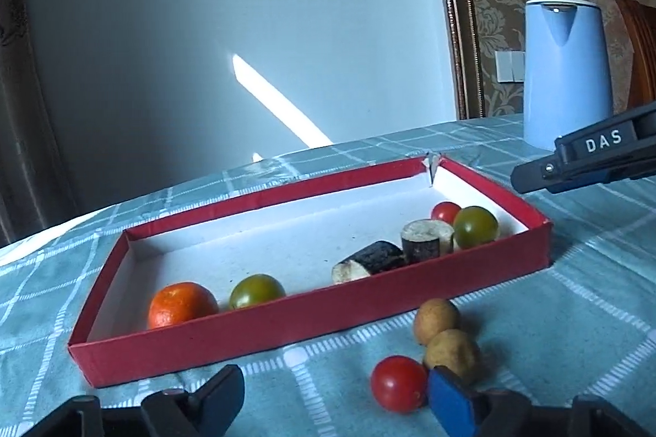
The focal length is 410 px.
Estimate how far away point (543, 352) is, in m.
0.20
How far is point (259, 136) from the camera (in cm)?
112.2
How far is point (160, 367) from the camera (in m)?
0.22
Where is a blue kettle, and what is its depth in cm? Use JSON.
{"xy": [568, 84], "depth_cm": 46.1}
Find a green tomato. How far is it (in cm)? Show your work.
Pixel: (259, 288)
Edge pixels: (231, 295), (280, 283)
Size in pixels = sqrt((280 - 231)**2 + (295 - 283)**2) = 50 px
Physical size ~ 3.0 cm
Depth = focal length * physical size / size in pixels = 410 * 3.0 / 50 = 24.6 cm
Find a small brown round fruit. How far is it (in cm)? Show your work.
Pixel: (436, 315)
Edge pixels: (413, 330), (455, 306)
Size in pixels = sqrt((455 - 413)**2 + (330 - 306)**2) = 48 px
Physical size ~ 2.5 cm
Depth = focal length * physical size / size in pixels = 410 * 2.5 / 48 = 21.4 cm
